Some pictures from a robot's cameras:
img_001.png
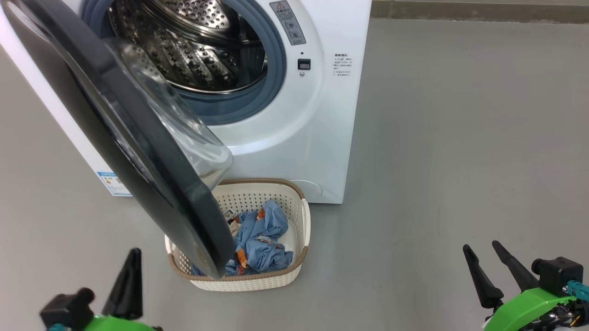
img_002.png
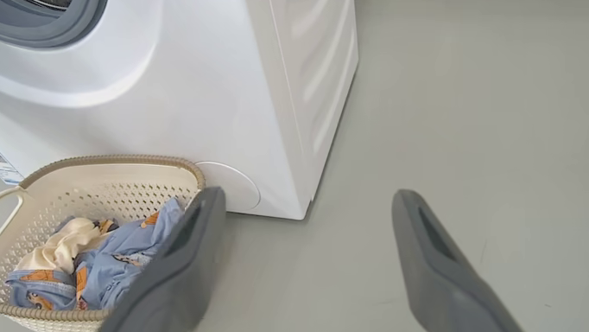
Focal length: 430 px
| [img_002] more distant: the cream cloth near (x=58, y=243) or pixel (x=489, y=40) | Pixel (x=489, y=40). |
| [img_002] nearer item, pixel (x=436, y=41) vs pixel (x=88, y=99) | Pixel (x=88, y=99). |
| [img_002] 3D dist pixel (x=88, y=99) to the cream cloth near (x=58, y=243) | 18.4cm. |
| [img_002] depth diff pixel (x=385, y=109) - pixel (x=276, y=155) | 25.4cm. |
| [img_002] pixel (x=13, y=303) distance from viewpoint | 52.4cm. |
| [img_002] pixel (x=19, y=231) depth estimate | 57.5cm. |
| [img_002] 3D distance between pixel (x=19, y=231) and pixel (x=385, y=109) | 58.7cm. |
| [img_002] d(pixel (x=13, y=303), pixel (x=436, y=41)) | 84.2cm. |
